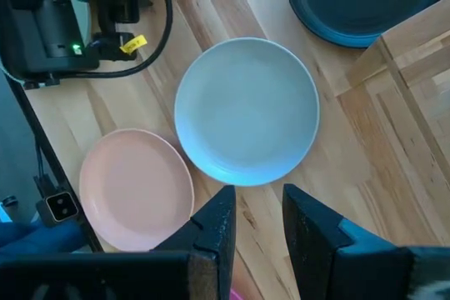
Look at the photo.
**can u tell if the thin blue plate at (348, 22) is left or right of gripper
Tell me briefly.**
I'm going with right.

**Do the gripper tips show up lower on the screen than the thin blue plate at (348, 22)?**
Yes.

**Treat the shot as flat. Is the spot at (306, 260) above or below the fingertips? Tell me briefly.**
The spot at (306, 260) appears below the fingertips in the shot.

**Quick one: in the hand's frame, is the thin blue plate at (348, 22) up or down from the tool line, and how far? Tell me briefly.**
Offset is 89 mm up.

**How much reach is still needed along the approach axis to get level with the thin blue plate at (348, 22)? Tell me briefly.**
Looks like 280 mm.

